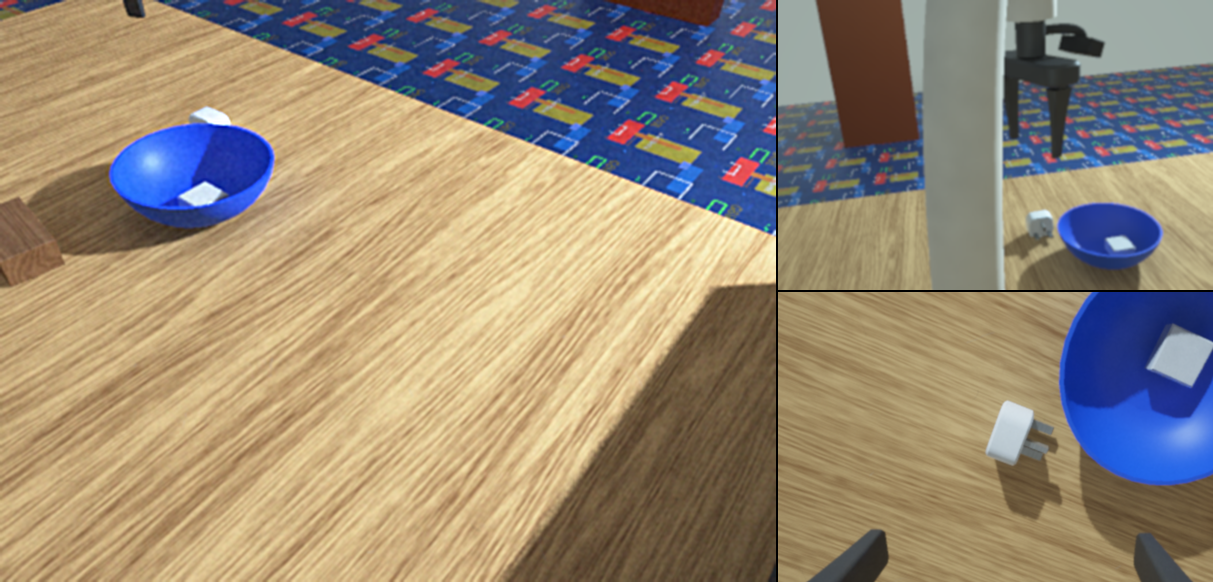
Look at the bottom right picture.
TCP approach distance the block near (1179, 355) (m) ... 0.133
Vertical direction from the tool axis to the charger in wrist view ... up
the block near (1179, 355) lateral displacement from the gripper axis (m) ... 0.106 to the right
TCP approach distance the charger (m) ... 0.120
